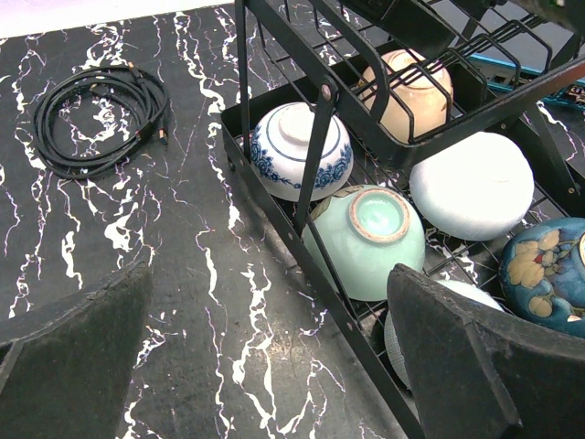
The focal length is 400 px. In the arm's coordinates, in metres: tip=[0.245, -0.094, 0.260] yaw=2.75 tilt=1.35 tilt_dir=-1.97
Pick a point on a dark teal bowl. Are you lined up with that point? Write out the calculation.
Dark teal bowl: at (580, 274)
Spot straight below the gripper: (263, 363)
Gap right in the picture ≈ 0.257 m
Gap up in the picture ≈ 0.057 m
Picture right, in the arm's axes = (cos(yaw), sin(yaw)) = (cos(2.75), sin(2.75)) = (-0.924, 0.382)
Picture up, in the arm's axes = (-sin(yaw), cos(yaw)) = (-0.382, -0.924)
Move = gap right * picture right + gap up * picture up = 0.257 * (-0.924, 0.382) + 0.057 * (-0.382, -0.924) = (-0.259, 0.046) m
Target = tip + move = (0.245, -0.094) + (-0.259, 0.046) = (-0.014, -0.048) m
Length of the move = sqrt((-0.259)^2 + 0.046^2) = 0.263 m
Lined up (within 0.02 m)? 0.263 >= 0.02, so no
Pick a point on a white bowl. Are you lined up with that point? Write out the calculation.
White bowl: at (471, 183)
Spot straight below the gripper: (263, 363)
Gap right in the picture ≈ 0.188 m
Gap up in the picture ≈ 0.147 m
Picture right, in the arm's axes = (cos(yaw), sin(yaw)) = (cos(2.75), sin(2.75)) = (-0.924, 0.382)
Picture up, in the arm's axes = (-sin(yaw), cos(yaw)) = (-0.382, -0.924)
Move = gap right * picture right + gap up * picture up = 0.188 * (-0.924, 0.382) + 0.147 * (-0.382, -0.924) = (-0.230, -0.064) m
Target = tip + move = (0.245, -0.094) + (-0.230, -0.064) = (0.015, -0.158) m
Length of the move = sqrt((-0.230)^2 + (-0.064)^2) = 0.239 m
Lined up (within 0.02 m)? 0.239 >= 0.02, so no
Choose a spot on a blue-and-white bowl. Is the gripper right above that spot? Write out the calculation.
Blue-and-white bowl: at (297, 146)
Spot straight below the gripper: (263, 363)
Gap right in the picture ≈ 0.029 m
Gap up in the picture ≈ 0.192 m
Picture right, in the arm's axes = (cos(yaw), sin(yaw)) = (cos(2.75), sin(2.75)) = (-0.924, 0.382)
Picture up, in the arm's axes = (-sin(yaw), cos(yaw)) = (-0.382, -0.924)
Move = gap right * picture right + gap up * picture up = 0.029 * (-0.924, 0.382) + 0.192 * (-0.382, -0.924) = (-0.100, -0.166) m
Target = tip + move = (0.245, -0.094) + (-0.100, -0.166) = (0.145, -0.260) m
Length of the move = sqrt((-0.100)^2 + (-0.166)^2) = 0.194 m
Lined up (within 0.02 m)? 0.194 >= 0.02, so no
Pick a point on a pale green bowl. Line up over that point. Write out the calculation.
Pale green bowl: at (366, 238)
Spot straight below the gripper: (263, 363)
Gap right in the picture ≈ 0.083 m
Gap up in the picture ≈ 0.090 m
Picture right, in the arm's axes = (cos(yaw), sin(yaw)) = (cos(2.75), sin(2.75)) = (-0.924, 0.382)
Picture up, in the arm's axes = (-sin(yaw), cos(yaw)) = (-0.382, -0.924)
Move = gap right * picture right + gap up * picture up = 0.083 * (-0.924, 0.382) + 0.090 * (-0.382, -0.924) = (-0.111, -0.051) m
Target = tip + move = (0.245, -0.094) + (-0.111, -0.051) = (0.134, -0.145) m
Length of the move = sqrt((-0.111)^2 + (-0.051)^2) = 0.122 m
Lined up before moving (within 0.02 m)? 0.122 >= 0.02, so no
